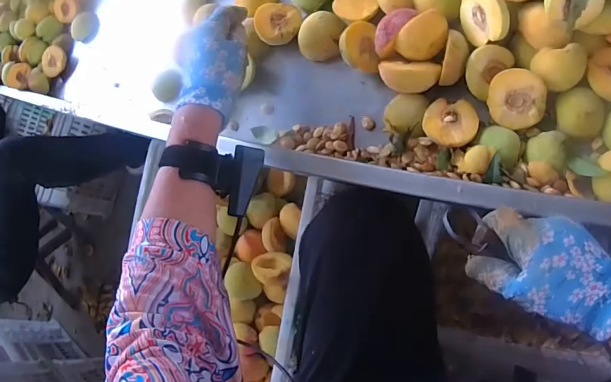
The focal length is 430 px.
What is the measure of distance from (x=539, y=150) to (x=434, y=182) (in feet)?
0.349

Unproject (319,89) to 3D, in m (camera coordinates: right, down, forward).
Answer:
(0.017, -0.123, 0.517)

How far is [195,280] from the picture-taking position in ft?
1.156

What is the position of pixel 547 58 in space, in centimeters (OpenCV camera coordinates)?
(23.1, -12.0, 35.4)

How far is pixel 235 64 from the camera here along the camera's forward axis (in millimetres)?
425

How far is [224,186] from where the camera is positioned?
420 mm

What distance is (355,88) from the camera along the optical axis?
0.494 m

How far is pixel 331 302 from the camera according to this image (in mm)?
447

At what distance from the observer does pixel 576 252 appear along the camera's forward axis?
0.906ft

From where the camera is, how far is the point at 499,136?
0.387 m

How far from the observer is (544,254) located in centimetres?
28.3

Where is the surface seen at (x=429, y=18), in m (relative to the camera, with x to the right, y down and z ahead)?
(0.125, -0.173, 0.400)

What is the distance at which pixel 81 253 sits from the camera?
4.144ft
